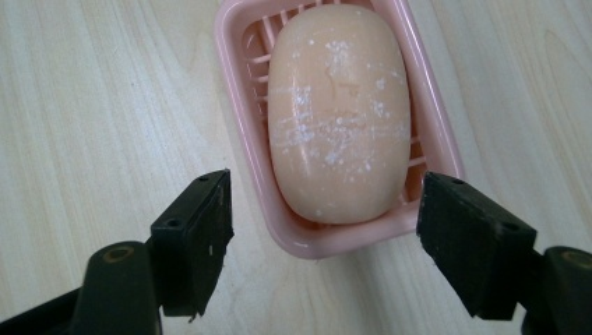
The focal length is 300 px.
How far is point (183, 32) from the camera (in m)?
0.166
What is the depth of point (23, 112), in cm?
16.9
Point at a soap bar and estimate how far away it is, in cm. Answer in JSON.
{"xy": [338, 91], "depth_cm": 11.5}
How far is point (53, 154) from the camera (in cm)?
16.7
